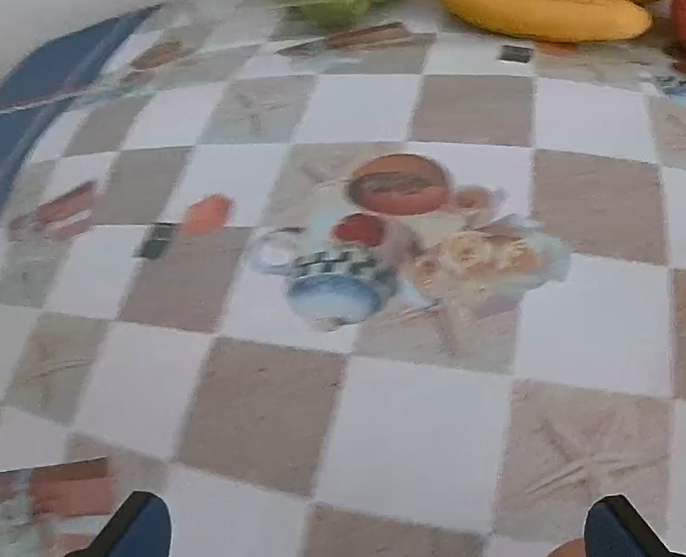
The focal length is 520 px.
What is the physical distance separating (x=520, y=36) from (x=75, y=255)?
0.325 m

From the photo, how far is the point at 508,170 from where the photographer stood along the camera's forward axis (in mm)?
245

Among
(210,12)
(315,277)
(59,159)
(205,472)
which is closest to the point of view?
(205,472)

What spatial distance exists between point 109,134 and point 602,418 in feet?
1.214

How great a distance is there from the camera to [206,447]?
0.671 ft

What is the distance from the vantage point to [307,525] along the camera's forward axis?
17.7cm

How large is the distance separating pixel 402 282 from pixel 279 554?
0.413ft

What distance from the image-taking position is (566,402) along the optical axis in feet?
0.588

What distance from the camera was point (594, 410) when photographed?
0.573ft

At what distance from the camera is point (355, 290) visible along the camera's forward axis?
9.03 inches

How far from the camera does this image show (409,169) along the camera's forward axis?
0.260 meters

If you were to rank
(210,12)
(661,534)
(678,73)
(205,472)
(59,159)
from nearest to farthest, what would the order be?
1. (661,534)
2. (205,472)
3. (678,73)
4. (59,159)
5. (210,12)

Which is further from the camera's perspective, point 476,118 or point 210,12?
point 210,12

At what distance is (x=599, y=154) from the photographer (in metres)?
0.237

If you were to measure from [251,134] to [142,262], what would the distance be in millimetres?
102

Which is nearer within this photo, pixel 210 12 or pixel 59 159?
pixel 59 159

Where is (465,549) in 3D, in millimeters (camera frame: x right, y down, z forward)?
(43, 95, 159)

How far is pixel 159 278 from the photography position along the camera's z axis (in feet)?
0.865

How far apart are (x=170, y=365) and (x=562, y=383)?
0.575 ft

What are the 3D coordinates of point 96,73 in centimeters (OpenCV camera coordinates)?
(-24.5, -21.0, 44.1)

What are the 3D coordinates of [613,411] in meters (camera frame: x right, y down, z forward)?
(0.104, 0.049, 0.172)

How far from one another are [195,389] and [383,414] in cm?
8.7
